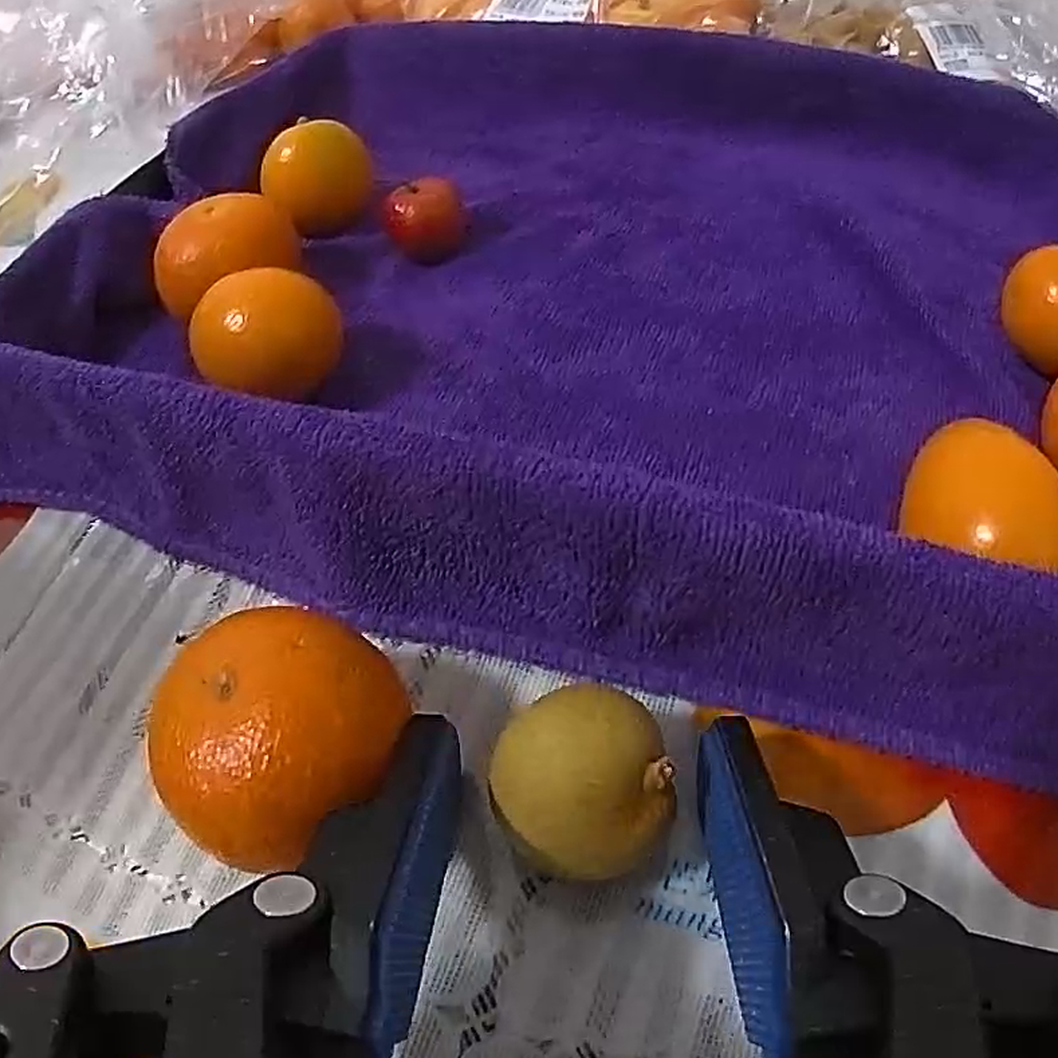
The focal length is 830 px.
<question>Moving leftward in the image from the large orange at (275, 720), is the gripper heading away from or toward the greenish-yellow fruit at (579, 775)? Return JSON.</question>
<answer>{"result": "away from"}</answer>
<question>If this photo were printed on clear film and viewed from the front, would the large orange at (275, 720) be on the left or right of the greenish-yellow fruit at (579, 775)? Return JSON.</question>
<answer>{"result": "left"}</answer>
